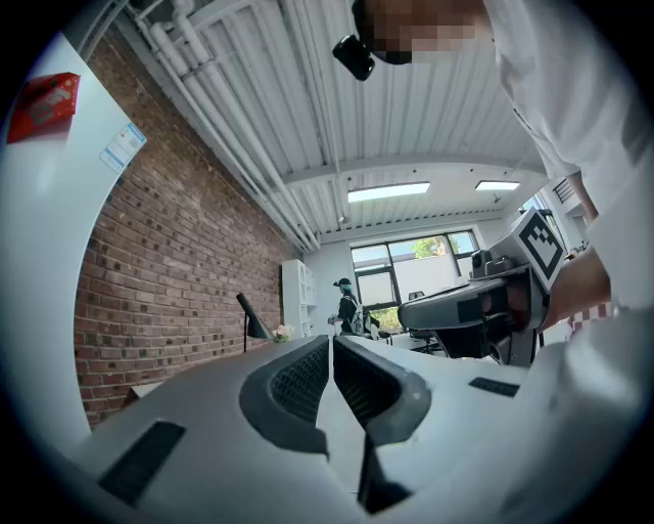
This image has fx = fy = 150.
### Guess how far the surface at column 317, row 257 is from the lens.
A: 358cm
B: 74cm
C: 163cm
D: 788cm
A

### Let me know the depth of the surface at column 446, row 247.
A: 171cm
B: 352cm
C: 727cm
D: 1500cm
B

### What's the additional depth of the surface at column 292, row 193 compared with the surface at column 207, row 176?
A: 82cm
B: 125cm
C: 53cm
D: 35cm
B

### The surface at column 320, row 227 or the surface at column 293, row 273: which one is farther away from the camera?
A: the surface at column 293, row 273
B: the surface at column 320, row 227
B

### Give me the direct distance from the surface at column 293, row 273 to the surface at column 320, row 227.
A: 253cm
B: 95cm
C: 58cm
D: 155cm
D

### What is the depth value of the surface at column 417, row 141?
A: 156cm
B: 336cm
A

